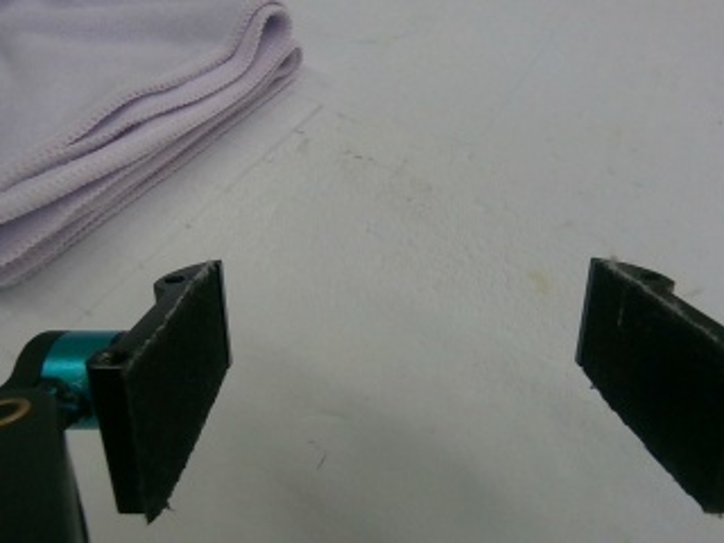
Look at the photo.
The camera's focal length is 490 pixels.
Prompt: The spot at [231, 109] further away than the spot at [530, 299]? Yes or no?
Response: yes

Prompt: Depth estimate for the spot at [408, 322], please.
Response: 0.166 metres

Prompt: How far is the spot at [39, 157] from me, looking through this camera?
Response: 0.171 metres

